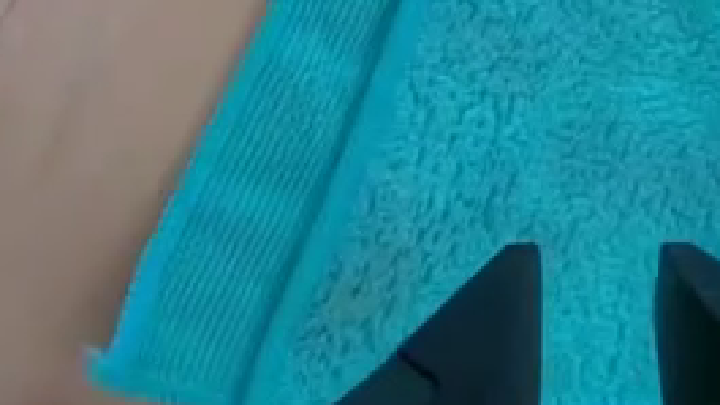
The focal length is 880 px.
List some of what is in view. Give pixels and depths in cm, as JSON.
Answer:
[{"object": "teal cloth", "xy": [561, 33], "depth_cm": 21.5}]

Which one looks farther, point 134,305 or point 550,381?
point 550,381

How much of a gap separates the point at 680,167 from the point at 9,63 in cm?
16.3

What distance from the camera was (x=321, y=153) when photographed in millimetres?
196

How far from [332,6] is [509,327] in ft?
0.426

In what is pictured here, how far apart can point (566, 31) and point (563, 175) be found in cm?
3.7

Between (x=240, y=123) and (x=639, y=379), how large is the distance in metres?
0.124

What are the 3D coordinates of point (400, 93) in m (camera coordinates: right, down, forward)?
(0.010, -0.025, 0.201)

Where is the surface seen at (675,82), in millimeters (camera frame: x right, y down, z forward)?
(86, -32, 228)

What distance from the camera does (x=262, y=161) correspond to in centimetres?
19.1

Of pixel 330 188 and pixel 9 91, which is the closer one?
pixel 9 91

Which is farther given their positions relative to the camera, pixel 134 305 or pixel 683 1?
pixel 683 1

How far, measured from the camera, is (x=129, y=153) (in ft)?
0.602

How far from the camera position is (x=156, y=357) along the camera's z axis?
0.613 feet

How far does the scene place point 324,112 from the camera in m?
0.196

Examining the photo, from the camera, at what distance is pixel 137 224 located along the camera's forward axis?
18.5 cm

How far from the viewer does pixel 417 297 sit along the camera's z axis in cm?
20.6

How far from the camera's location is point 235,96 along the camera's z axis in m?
0.188
